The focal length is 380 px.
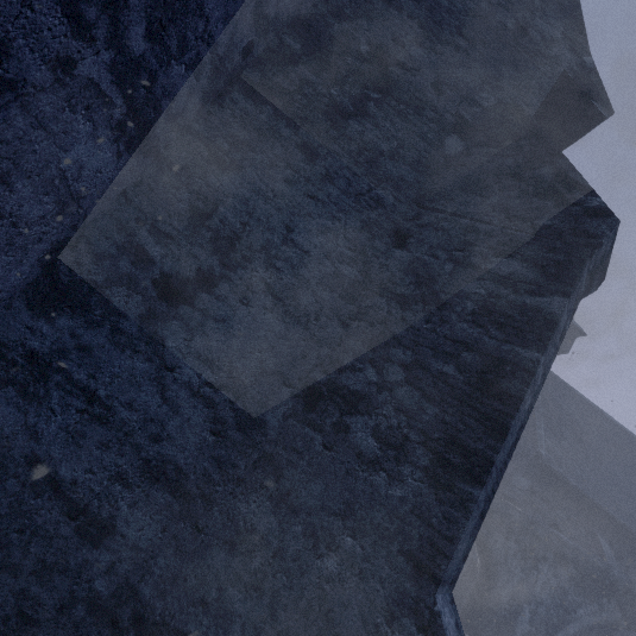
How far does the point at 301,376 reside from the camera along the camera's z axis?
2914 mm

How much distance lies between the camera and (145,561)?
2.65 metres

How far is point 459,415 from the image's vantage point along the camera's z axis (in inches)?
92.8

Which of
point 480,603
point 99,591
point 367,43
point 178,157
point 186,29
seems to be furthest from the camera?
point 480,603

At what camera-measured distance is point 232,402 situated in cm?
287

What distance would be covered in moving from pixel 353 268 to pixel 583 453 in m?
21.9

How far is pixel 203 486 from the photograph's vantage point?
2.76 metres

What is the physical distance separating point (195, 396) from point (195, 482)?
58 cm

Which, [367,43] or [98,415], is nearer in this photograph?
[98,415]

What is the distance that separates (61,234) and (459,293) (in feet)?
9.46

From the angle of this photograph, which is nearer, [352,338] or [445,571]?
[445,571]

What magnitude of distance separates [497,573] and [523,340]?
13539mm

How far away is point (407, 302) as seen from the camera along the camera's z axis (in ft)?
9.53

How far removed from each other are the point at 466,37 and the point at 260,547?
4894 mm

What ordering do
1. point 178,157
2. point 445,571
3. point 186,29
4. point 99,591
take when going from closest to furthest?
point 445,571 < point 186,29 < point 99,591 < point 178,157

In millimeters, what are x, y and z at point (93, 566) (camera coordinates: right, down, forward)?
(-1439, 1589, 2607)

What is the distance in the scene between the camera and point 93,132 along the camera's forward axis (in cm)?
233

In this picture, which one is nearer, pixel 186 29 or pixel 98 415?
pixel 186 29

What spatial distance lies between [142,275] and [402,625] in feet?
8.93

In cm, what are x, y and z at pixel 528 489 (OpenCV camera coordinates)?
(937, 755, 1707)

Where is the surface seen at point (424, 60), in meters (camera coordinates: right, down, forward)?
(1.08, -2.59, 3.62)

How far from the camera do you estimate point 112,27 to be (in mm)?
1957

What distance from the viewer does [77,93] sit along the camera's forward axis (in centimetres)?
205
